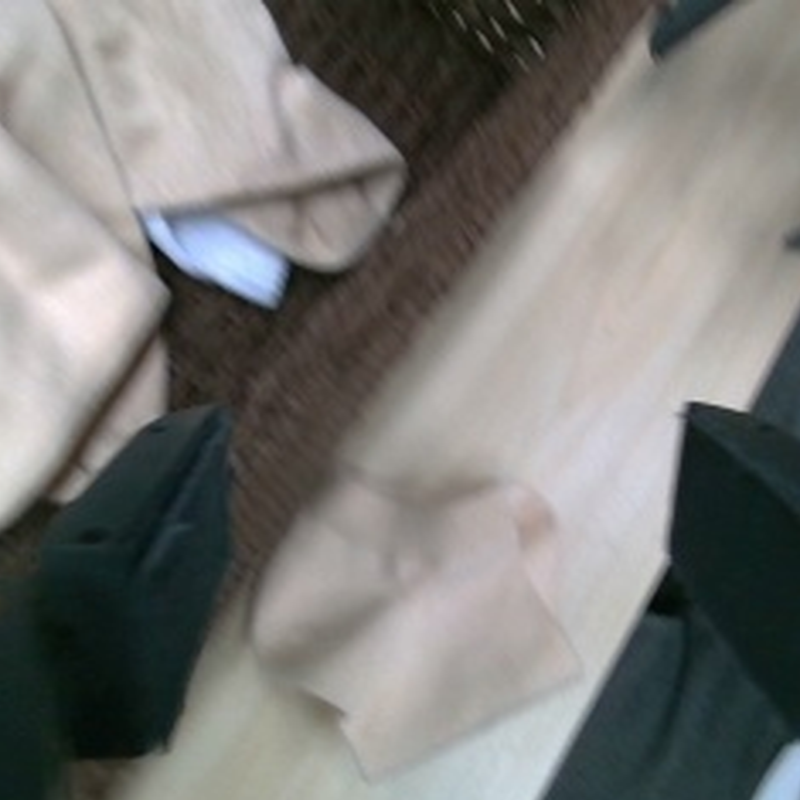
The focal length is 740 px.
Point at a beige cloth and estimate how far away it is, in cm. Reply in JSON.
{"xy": [403, 621], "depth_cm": 25.9}
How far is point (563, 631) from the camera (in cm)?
27.3
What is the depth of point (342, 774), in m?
0.246
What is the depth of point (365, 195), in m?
0.249
